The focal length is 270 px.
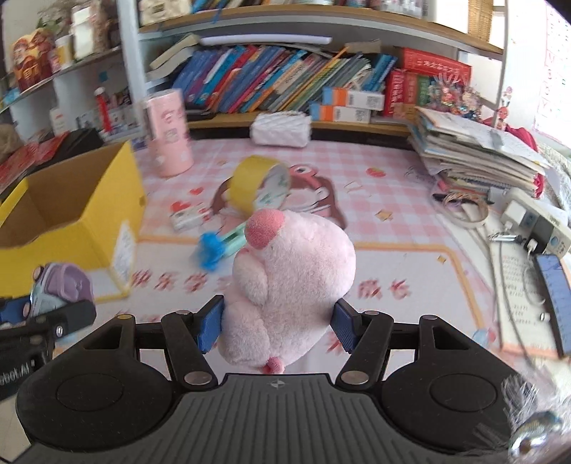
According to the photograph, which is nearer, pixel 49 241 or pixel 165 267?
pixel 49 241

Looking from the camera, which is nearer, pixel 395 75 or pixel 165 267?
pixel 165 267

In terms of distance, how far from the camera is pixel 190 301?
0.272m

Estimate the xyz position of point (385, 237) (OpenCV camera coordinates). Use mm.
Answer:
(147, 0, 340)

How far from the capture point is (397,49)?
1.753 feet

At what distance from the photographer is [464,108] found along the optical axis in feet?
1.628

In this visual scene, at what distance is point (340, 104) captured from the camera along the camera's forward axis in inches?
21.87

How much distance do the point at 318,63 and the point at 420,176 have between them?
0.367 meters

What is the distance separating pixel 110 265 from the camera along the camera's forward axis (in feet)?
0.797

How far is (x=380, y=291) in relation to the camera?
27.6cm

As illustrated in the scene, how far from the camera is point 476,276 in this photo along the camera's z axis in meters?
0.278

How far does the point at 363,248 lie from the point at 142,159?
526 millimetres

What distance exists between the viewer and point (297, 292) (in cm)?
11.7

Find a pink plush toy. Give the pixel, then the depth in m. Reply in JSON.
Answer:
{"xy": [296, 278], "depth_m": 0.116}

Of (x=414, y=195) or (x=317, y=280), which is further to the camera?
(x=414, y=195)

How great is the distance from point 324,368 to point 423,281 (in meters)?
0.161

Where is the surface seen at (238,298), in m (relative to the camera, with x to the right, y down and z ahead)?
(-0.018, 0.029, 0.122)

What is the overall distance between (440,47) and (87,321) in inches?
40.17
